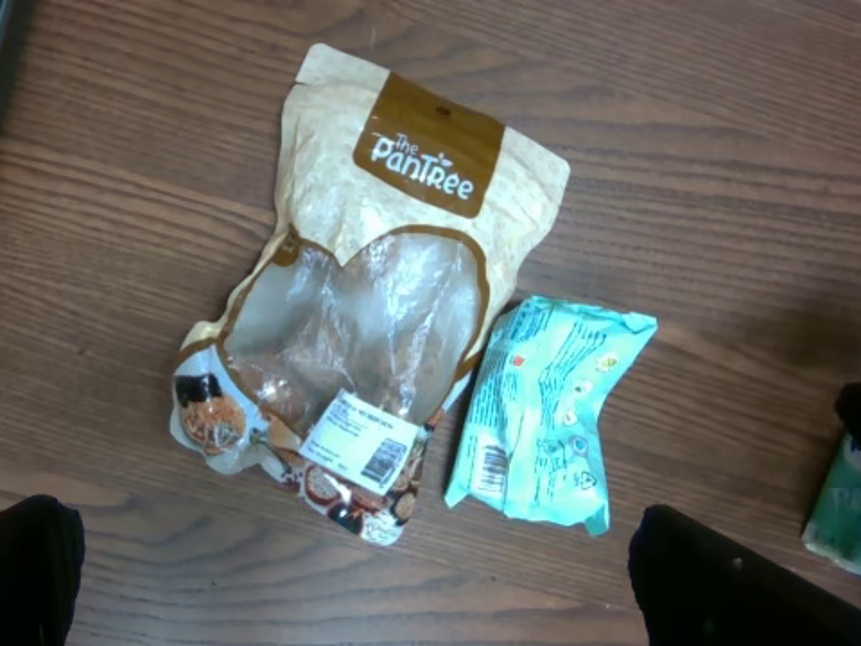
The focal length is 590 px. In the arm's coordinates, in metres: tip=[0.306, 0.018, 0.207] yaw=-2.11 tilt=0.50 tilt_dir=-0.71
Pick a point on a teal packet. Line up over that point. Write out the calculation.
Teal packet: pixel (549, 417)
Going straight down, the gripper lands at: (312, 410)
Gap right in the picture: about 0.117 m
Gap up in the picture: about -0.003 m
Picture right, in the arm's axes = (cos(yaw), sin(yaw)) = (cos(-2.11), sin(-2.11)) = (-0.513, -0.858)
Picture up, in the arm's axes = (-sin(yaw), cos(yaw)) = (0.858, -0.513)
Move = gap right * picture right + gap up * picture up = 0.117 * (-0.513, -0.858) + (-0.003) * (0.858, -0.513) = (-0.063, -0.099) m
Target = tip + move = (0.306, 0.018) + (-0.063, -0.099) = (0.243, -0.081) m
Distance to move = sqrt((-0.063)^2 + (-0.099)^2) = 0.117 m
Already lined up (within 0.02 m)? 0.117 >= 0.02, so no
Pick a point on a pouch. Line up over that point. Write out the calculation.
Pouch: pixel (377, 307)
Going straight down, the gripper lands at: (312, 410)
Gap right in the picture: about 0.030 m
Gap up in the picture: about 0.049 m
Picture right, in the arm's axes = (cos(yaw), sin(yaw)) = (cos(-2.11), sin(-2.11)) = (-0.513, -0.858)
Picture up, in the arm's axes = (-sin(yaw), cos(yaw)) = (0.858, -0.513)
Move = gap right * picture right + gap up * picture up = 0.030 * (-0.513, -0.858) + 0.049 * (0.858, -0.513) = (0.027, -0.051) m
Target = tip + move = (0.306, 0.018) + (0.027, -0.051) = (0.333, -0.033) m
Distance to move = sqrt(0.027^2 + (-0.051)^2) = 0.058 m
Already lined up (within 0.02 m)? 0.058 >= 0.02, so no
